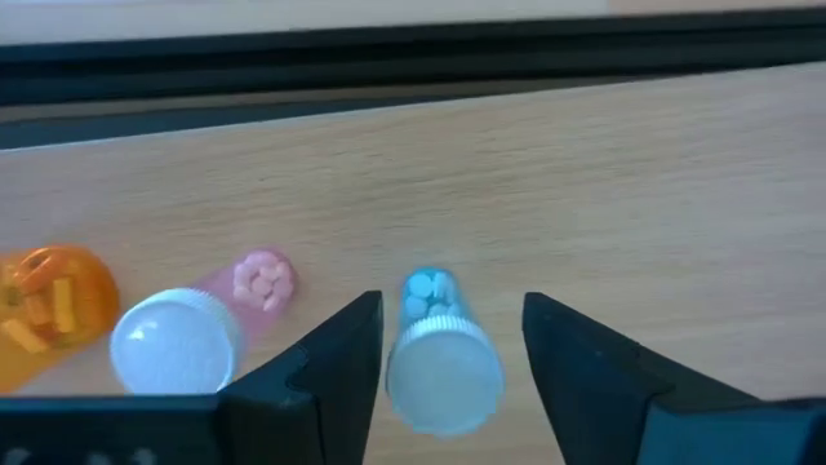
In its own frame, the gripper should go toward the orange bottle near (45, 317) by 13.4 cm left and 1.7 cm down.
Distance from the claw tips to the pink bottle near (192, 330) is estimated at 6.1 cm.
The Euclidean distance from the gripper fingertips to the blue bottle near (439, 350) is 2.2 cm.
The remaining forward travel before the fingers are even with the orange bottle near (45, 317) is 2.4 cm.
